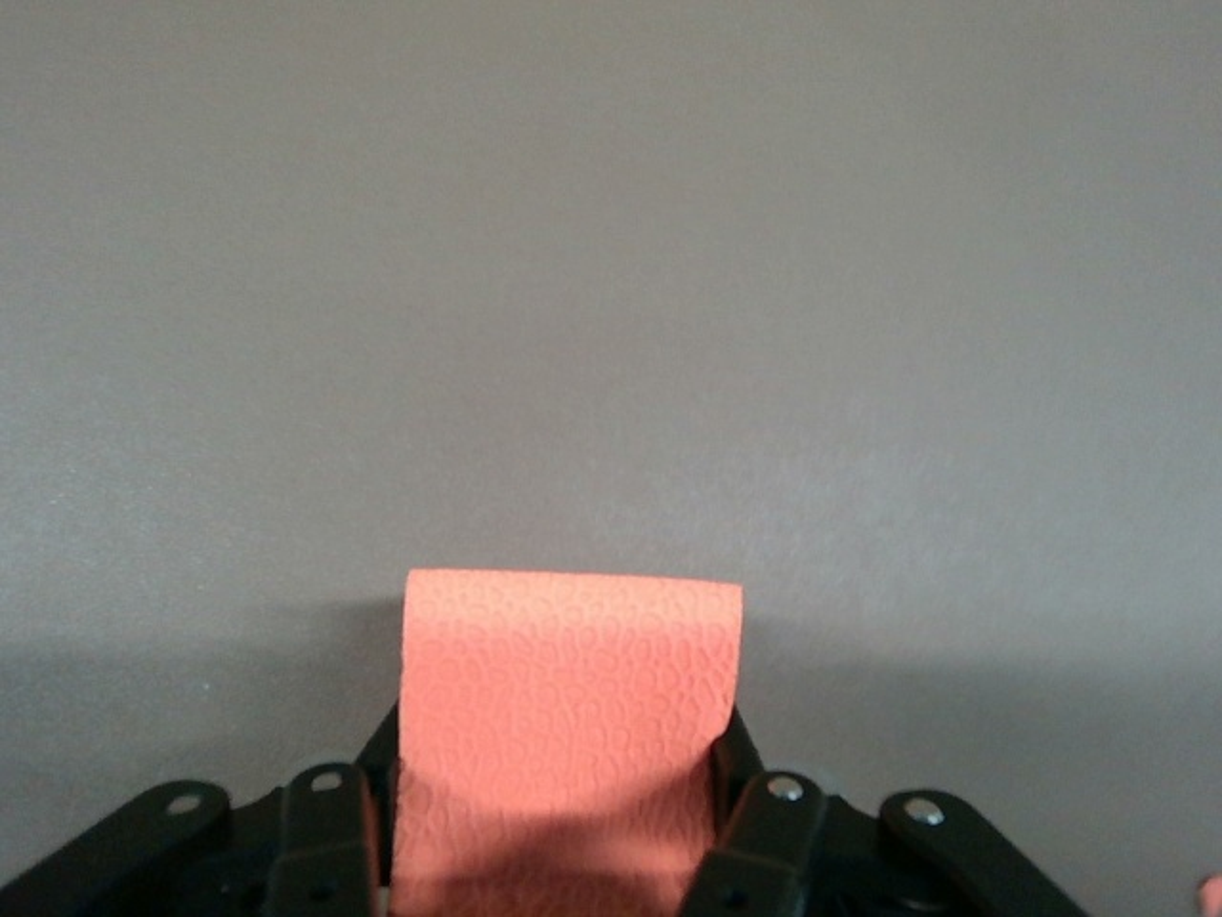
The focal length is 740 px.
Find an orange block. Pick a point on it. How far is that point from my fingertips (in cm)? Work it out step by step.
Where the fingertips would meet: at (570, 746), depth ≈ 16.4 cm
Orange block: at (566, 702), depth ≈ 12.8 cm
Forward = object depth − fingertip depth = 12.8 − 16.4 = -3.6 cm
Right of the fingertips ≈ 0.1 cm
Down from the fingertips ≈ -2.1 cm
Total distance = √(forward² + right² + down²) = √((-3.6)² + 0.1² + (-2.1)²) = 4.2 cm
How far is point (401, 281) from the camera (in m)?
0.20
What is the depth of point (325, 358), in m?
0.19
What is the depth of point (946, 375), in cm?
22.7
